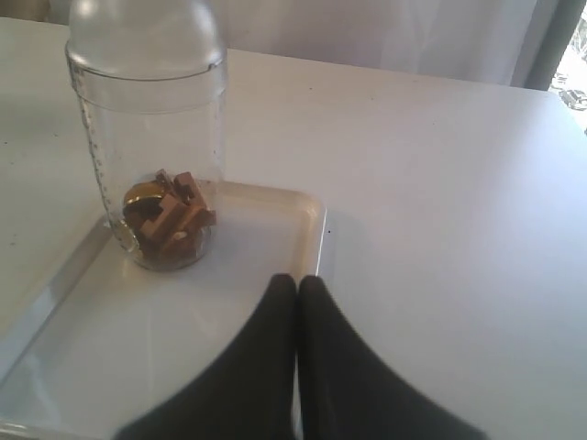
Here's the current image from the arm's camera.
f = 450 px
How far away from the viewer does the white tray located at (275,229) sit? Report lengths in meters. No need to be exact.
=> Its depth is about 0.39 meters.
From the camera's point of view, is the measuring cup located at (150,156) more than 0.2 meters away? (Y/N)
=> Y.
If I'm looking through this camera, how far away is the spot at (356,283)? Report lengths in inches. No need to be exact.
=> I'd say 13 inches.
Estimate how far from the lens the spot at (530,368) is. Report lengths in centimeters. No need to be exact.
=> Approximately 29 centimeters.
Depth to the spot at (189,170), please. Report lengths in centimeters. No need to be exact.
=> 28 centimeters from the camera.
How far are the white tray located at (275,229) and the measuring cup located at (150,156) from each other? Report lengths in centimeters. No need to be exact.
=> Straight line: 15 centimeters.
